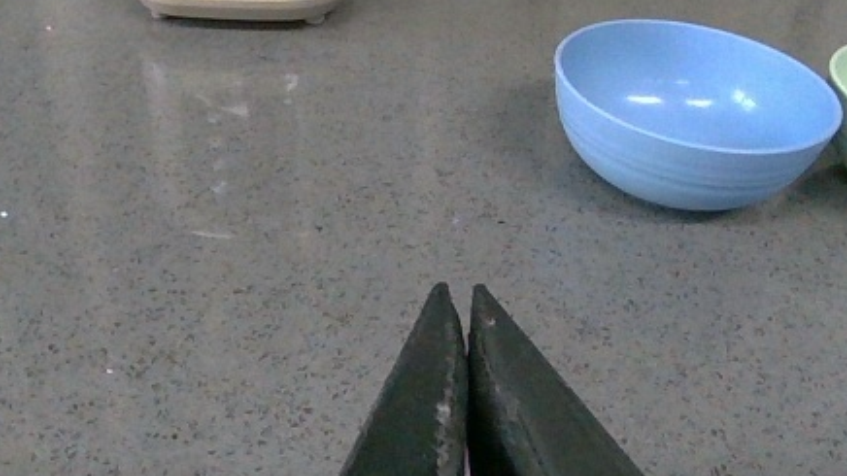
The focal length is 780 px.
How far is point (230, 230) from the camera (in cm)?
35.2
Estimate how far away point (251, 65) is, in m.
0.49
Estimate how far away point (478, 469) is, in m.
0.09
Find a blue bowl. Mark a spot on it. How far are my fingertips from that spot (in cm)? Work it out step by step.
Where the fingertips would meet: pixel (444, 312), depth ≈ 10.2 cm
Blue bowl: pixel (694, 117), depth ≈ 42.5 cm
Ahead = object depth − fingertip depth = 42.5 − 10.2 = 32.3 cm
Right of the fingertips ≈ 16.6 cm
Down from the fingertips ≈ -3.9 cm
Straight-line distance = √(ahead² + right² + down²) = √(32.3² + 16.6² + (-3.9)²) = 36.5 cm
